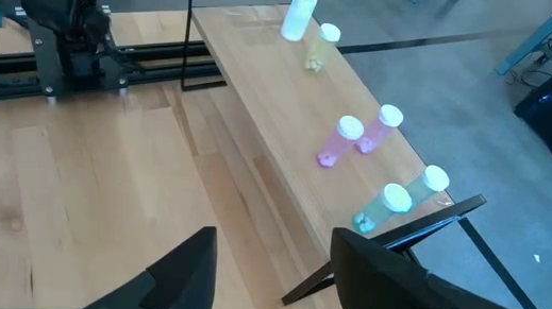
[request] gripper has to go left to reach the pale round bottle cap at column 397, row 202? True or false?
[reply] false
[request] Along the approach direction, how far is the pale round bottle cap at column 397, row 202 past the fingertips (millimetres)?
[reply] 195 mm
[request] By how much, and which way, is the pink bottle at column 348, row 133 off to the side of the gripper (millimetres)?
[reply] 98 mm right
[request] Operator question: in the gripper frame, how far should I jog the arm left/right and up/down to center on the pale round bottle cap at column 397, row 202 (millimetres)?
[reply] 134 mm right, 68 mm down
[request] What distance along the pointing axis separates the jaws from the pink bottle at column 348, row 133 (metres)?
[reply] 0.250 m
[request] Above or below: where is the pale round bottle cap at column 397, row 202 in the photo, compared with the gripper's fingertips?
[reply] above
